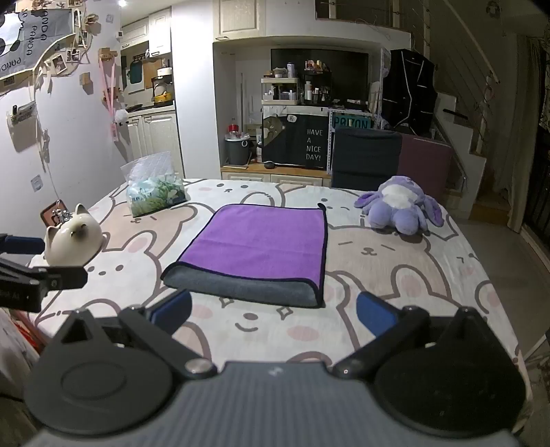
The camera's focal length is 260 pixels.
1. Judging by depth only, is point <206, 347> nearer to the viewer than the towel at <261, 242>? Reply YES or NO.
YES
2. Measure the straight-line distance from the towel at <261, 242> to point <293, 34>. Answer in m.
about 1.936 meters
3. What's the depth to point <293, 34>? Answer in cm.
about 160.1 centimeters
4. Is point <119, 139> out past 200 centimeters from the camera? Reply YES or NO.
NO
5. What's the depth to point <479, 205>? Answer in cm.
about 202.0 centimeters
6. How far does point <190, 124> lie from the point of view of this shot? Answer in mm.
about 2248 millimeters
